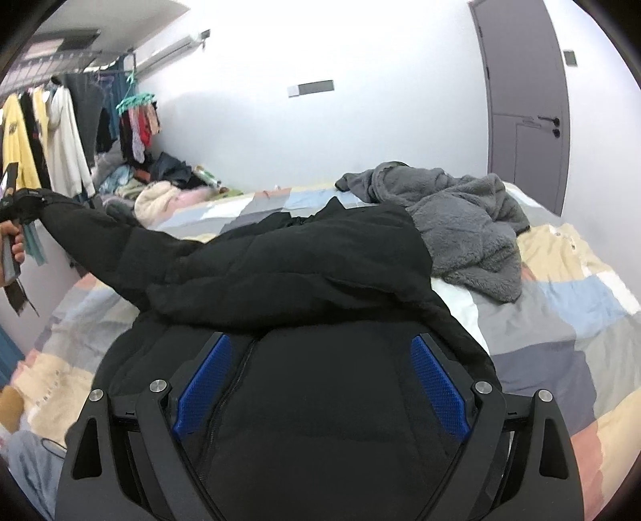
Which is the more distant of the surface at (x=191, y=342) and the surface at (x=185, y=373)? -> the surface at (x=191, y=342)
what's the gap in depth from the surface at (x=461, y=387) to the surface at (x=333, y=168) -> 168.8 cm
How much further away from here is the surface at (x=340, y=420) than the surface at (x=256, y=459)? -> 3.1 cm
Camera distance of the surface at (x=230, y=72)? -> 136.9 cm
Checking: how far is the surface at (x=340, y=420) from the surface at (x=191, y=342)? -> 22.3 cm
